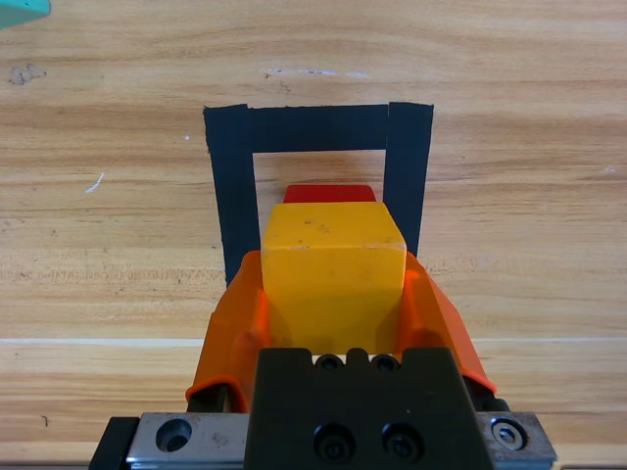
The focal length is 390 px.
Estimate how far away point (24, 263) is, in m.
0.207
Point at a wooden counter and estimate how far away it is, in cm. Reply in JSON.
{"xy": [518, 195], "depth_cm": 18.6}
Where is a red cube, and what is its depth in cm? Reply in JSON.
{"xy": [330, 193], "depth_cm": 17.6}
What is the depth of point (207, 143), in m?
0.178
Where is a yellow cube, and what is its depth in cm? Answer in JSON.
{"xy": [334, 270], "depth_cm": 11.4}
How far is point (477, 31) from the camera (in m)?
0.156
